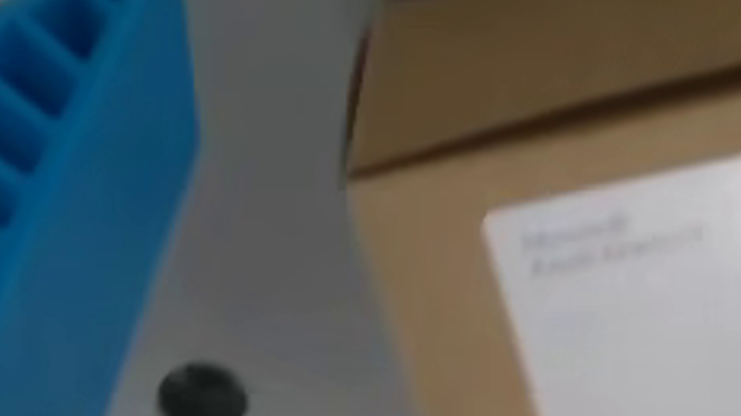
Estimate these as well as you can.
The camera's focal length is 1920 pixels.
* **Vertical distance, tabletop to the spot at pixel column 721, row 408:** 6.3 cm.
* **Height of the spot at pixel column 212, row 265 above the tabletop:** 0.0 cm.
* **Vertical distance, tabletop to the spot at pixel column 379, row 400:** 0.0 cm.
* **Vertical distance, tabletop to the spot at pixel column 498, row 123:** 5.9 cm.
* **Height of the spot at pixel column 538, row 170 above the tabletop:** 6.2 cm.
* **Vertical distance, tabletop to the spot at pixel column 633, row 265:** 6.2 cm.
